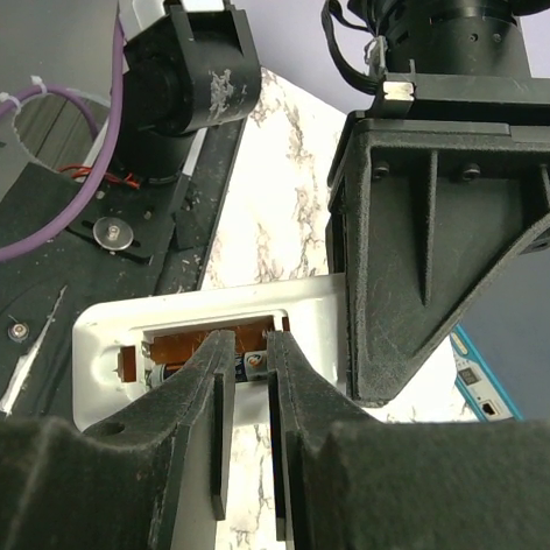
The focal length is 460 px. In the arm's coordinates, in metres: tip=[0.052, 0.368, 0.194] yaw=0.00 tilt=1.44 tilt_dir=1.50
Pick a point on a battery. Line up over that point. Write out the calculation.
Battery: pixel (249, 364)
Going straight down, the gripper lands at: (244, 348)
Offset right in the image ≈ 0.002 m
Offset up in the image ≈ -0.006 m
Image right, in the arm's axes = (cos(yaw), sin(yaw)) = (cos(0.00), sin(0.00)) = (1.000, 0.000)
Image up, in the arm's axes = (-sin(yaw), cos(yaw)) = (0.000, 1.000)
Move = offset right * image right + offset up * image up = 0.002 * (1.000, 0.000) + (-0.006) * (0.000, 1.000) = (0.002, -0.006) m
New position = tip + move = (0.052, 0.368) + (0.002, -0.006) = (0.054, 0.362) m
Distance to move = sqrt(0.002^2 + (-0.006)^2) = 0.006 m
Lined up before the move (within 0.02 m)? 0.006 < 0.02, so yes
